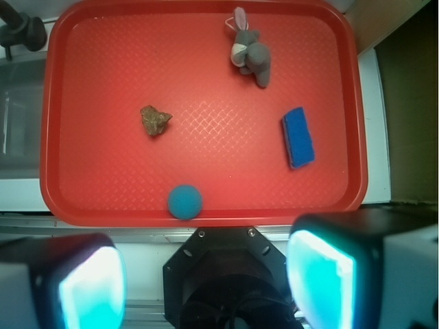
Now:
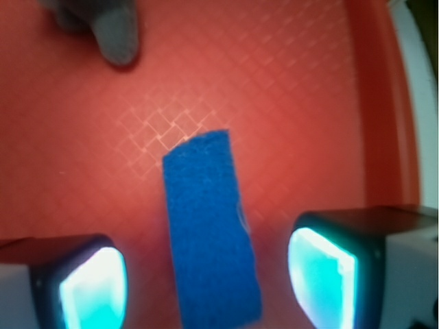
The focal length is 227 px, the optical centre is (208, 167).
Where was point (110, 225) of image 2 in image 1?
[264, 137]
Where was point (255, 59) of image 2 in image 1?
[306, 83]
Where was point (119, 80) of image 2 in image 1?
[262, 92]
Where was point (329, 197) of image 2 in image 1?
[333, 129]
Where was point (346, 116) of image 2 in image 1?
[338, 101]
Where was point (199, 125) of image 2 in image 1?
[289, 106]
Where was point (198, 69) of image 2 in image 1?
[287, 87]
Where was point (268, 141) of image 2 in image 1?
[311, 110]
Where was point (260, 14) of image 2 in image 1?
[307, 66]
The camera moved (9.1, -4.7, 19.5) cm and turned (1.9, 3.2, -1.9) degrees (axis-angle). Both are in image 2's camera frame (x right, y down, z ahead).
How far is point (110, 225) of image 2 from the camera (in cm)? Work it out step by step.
In image 1: (264, 137)
Lens distortion: small
With the camera's turn undone = (264, 137) rotated by (-1.9, -3.2, 1.9) degrees = (251, 147)
Parallax in x = 251 - 110 = 141 px
Pixels from centre = 251 - 208 = 43 px
Depth = (focal length · move right - pixels from centre · move ahead) / parallax = (227 · 9.1 - 43 · 19.5) / 141 = (2065.7 - 838.5) / 141 = 1227.2 / 141 = 8.7 cm
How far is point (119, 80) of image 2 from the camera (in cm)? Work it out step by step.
In image 1: (262, 92)
Lens distortion: small
With the camera's turn undone = (262, 92) rotated by (-1.9, -3.2, 1.9) degrees = (251, 103)
Parallax in x = 251 - 119 = 132 px
Pixels from centre = 251 - 208 = 43 px
Depth = (focal length · move right - pixels from centre · move ahead) / parallax = (227 · 9.1 - 43 · 19.5) / 132 = (2065.7 - 838.5) / 132 = 1227.2 / 132 = 9.3 cm
